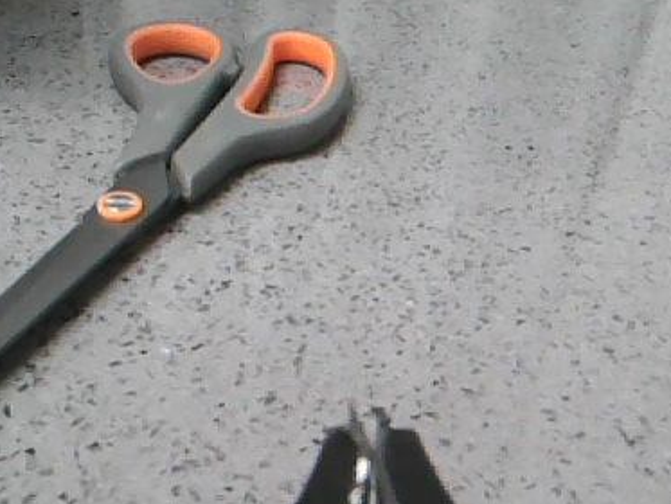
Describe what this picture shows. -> A pair of scissors with grey and orange handles lies on a speckled grey surface, with the dark tips of a gripper visible at the bottom edge.
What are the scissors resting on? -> The scissors are resting on a speckled grey surface.
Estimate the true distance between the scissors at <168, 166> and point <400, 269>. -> 73 millimeters.
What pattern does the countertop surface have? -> Dark speckles on light grey
